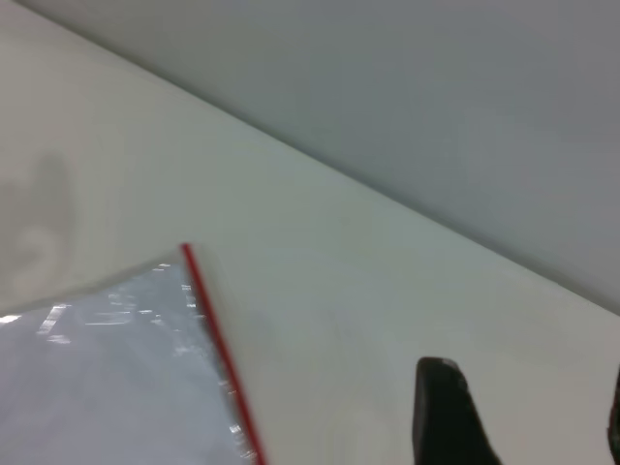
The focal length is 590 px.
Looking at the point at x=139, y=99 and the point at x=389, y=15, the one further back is the point at x=139, y=99.
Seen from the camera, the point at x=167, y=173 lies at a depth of 67.0 centimetres.
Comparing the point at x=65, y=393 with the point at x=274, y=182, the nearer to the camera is the point at x=65, y=393.
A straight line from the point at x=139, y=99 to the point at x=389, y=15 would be 34.2 centimetres long.
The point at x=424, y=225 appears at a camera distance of 68.1 centimetres.
